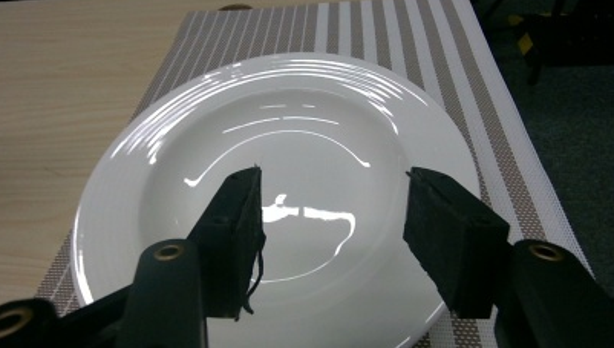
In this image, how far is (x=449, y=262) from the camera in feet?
0.25

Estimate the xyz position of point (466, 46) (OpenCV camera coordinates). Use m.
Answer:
(0.139, -0.111, 0.288)

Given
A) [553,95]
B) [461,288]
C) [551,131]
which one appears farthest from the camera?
[553,95]

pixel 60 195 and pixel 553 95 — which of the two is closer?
pixel 60 195

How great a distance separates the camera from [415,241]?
9.2cm

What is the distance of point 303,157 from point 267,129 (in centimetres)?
3.7

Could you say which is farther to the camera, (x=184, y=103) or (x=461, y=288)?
(x=184, y=103)

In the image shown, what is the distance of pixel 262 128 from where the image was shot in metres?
0.24

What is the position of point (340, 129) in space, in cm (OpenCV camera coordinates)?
(2.3, -3.0, 22.6)

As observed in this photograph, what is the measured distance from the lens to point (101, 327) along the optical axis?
0.06 metres

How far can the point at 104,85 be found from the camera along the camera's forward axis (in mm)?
318

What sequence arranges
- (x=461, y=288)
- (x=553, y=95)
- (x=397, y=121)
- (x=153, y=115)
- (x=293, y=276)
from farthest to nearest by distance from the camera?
(x=553, y=95)
(x=153, y=115)
(x=397, y=121)
(x=293, y=276)
(x=461, y=288)

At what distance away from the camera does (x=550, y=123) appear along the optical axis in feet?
3.41

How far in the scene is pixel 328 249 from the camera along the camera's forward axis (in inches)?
7.23

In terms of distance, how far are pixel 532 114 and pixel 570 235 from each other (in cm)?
109.0

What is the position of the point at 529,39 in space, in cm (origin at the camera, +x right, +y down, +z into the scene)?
(80.5, -49.0, 119.5)

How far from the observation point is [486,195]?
0.653 ft

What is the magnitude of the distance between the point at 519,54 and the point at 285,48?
1.28 meters

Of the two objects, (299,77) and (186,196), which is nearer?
(186,196)

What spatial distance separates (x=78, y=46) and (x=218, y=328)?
14.87 inches

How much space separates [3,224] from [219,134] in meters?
0.16

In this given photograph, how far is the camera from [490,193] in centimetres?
20.0

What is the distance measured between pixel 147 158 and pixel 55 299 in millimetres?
95
